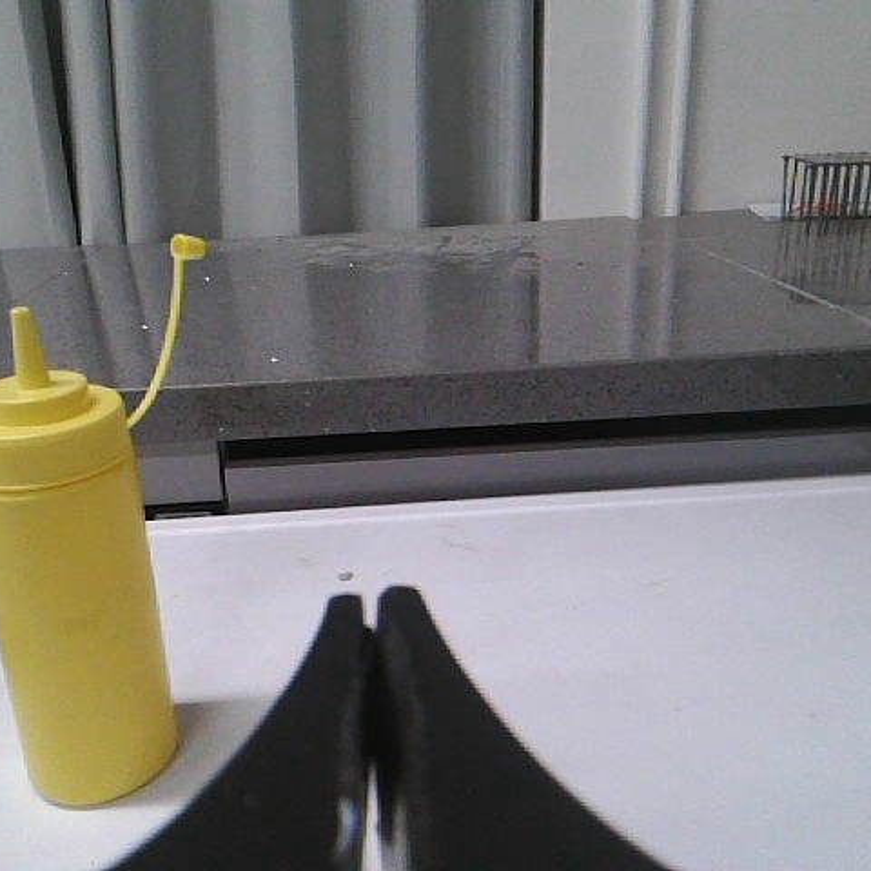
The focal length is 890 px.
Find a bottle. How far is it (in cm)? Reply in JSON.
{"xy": [53, 494], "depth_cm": 31.9}
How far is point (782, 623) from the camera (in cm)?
45.9
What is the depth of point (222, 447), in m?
0.62
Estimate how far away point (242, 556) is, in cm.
55.7
